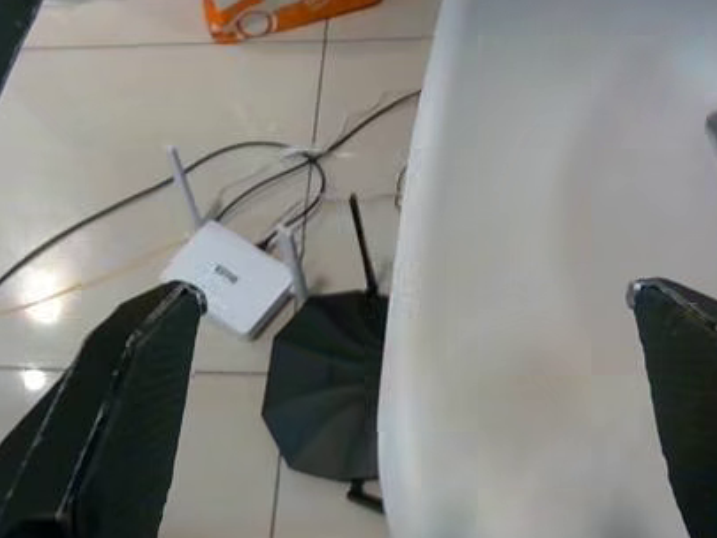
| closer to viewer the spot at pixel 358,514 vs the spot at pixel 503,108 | spot at pixel 503,108 |
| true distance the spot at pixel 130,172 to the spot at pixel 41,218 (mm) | 130 |
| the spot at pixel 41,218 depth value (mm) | 983 |
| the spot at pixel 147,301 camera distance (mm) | 99 |
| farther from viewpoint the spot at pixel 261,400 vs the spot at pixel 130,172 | spot at pixel 130,172 |
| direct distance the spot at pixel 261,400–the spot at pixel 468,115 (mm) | 498 |
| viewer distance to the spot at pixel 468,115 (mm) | 453 |
